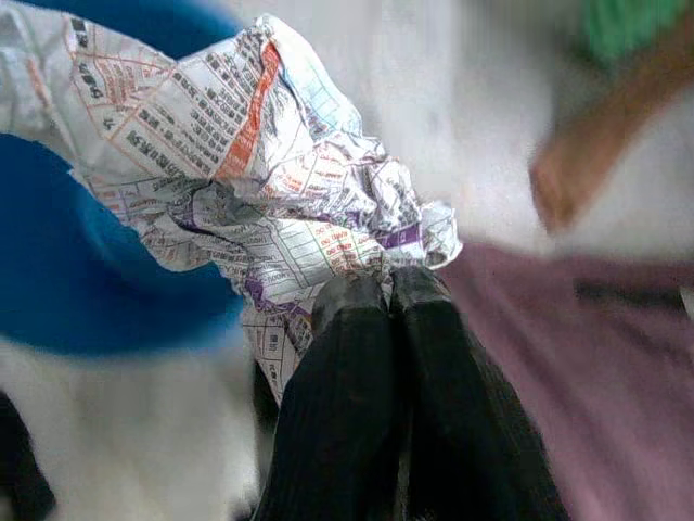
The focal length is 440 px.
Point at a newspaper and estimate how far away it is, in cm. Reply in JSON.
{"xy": [230, 152], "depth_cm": 9.6}
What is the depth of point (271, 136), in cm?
10.2
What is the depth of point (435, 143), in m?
0.60
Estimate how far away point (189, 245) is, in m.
0.11
